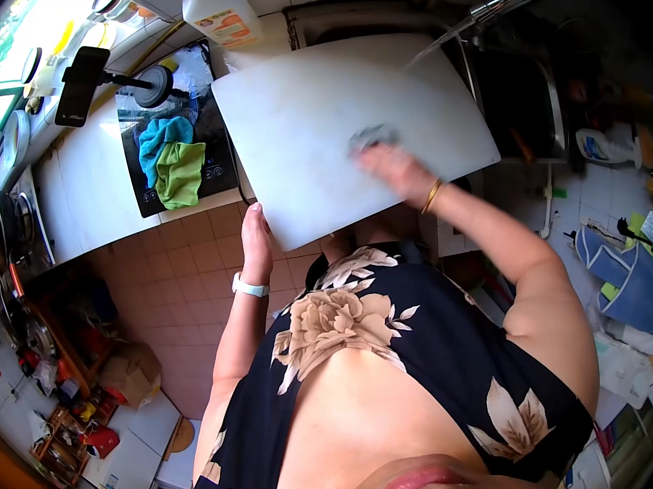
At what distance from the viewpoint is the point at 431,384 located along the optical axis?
187mm

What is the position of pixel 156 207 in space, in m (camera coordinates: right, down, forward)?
(-0.419, -0.098, 0.535)

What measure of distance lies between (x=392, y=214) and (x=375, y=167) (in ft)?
2.877

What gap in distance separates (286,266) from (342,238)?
381mm

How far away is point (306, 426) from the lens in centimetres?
19.8

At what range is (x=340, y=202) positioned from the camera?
17.80 inches

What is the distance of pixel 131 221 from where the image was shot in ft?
1.940

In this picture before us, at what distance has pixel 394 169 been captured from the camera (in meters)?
0.417

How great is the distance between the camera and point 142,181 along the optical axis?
1.650 ft

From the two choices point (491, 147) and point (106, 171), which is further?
point (106, 171)

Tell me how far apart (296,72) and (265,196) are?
26.9 centimetres

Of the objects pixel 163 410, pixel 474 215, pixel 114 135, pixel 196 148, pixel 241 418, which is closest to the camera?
pixel 241 418

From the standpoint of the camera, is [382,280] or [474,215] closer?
[382,280]

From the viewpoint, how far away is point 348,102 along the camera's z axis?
0.442m

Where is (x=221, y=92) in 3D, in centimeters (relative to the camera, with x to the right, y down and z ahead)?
(-20.4, -30.5, 41.7)

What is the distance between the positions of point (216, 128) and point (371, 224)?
35.07 inches

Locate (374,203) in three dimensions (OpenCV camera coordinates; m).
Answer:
(0.088, -0.075, 0.459)

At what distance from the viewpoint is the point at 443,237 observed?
1092mm

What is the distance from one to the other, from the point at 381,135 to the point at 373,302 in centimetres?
31.2

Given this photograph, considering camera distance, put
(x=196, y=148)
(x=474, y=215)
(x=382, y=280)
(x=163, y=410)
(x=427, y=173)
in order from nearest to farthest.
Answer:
(x=382, y=280) < (x=474, y=215) < (x=427, y=173) < (x=196, y=148) < (x=163, y=410)

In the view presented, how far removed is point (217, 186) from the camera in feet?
1.719

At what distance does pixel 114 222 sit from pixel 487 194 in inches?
67.58
